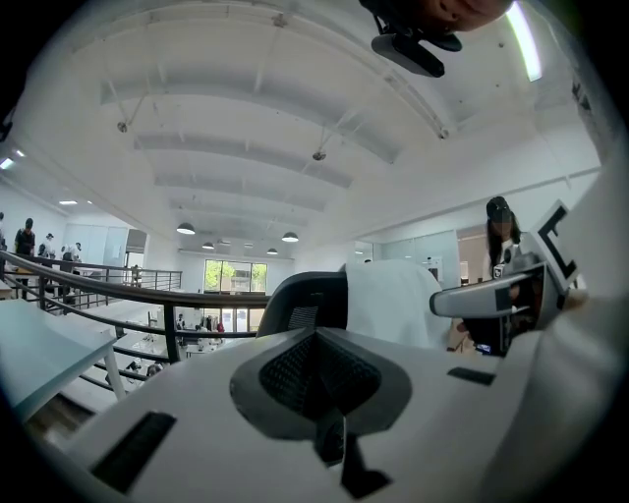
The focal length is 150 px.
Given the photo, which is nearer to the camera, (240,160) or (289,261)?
(240,160)

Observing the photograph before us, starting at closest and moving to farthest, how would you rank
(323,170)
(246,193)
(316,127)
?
1. (316,127)
2. (323,170)
3. (246,193)

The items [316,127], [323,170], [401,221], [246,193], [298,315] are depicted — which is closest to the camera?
[298,315]

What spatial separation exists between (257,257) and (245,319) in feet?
9.480

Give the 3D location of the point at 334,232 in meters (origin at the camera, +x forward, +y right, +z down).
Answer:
(4.713, 0.711, -0.677)

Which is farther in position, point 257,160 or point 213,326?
point 213,326

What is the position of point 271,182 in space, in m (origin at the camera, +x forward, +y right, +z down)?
(3.916, -1.169, -2.038)

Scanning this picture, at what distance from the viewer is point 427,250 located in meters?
3.650

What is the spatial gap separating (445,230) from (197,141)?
639.1 centimetres

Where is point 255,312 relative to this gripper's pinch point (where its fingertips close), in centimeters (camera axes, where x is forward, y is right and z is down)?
(602.7, -259.1, 263.2)

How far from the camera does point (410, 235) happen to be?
3.851 metres

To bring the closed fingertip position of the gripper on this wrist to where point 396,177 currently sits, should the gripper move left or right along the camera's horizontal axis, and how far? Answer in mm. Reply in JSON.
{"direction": "right", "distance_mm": 1764}

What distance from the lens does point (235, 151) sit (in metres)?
2.691

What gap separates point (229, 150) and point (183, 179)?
1980 mm

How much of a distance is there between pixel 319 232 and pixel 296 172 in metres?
2.533

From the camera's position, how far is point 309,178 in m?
3.769

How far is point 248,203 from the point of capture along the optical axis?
469.0cm

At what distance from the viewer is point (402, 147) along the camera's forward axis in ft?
7.905

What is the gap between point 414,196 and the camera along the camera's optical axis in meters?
2.364

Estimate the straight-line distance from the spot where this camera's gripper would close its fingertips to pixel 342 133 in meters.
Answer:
3.022

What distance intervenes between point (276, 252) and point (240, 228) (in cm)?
189.7

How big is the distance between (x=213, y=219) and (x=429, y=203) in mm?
6577

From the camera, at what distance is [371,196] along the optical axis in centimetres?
335.5

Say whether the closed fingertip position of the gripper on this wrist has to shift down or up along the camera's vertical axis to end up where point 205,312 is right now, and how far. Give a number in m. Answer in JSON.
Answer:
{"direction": "down", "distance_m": 2.862}

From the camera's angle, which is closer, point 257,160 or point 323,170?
point 257,160

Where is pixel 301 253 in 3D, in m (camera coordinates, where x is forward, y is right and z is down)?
(6.750, -0.524, 0.034)

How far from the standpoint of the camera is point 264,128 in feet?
7.380
